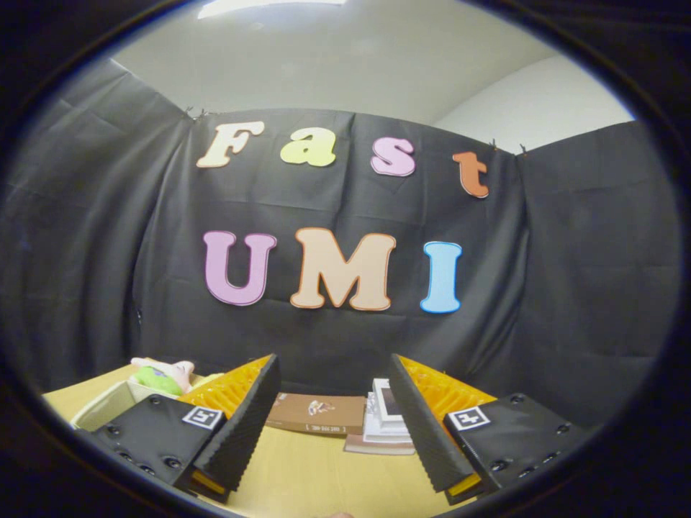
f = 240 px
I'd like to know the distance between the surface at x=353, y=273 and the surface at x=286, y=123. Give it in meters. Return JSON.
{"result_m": 0.870}
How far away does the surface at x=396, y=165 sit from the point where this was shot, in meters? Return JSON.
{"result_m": 0.924}
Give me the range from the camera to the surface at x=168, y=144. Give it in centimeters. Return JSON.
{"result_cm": 80.0}
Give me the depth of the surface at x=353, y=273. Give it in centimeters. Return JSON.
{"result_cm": 84.2}
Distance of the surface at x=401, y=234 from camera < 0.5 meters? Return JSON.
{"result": false}
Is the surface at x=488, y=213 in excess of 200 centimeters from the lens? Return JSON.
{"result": false}
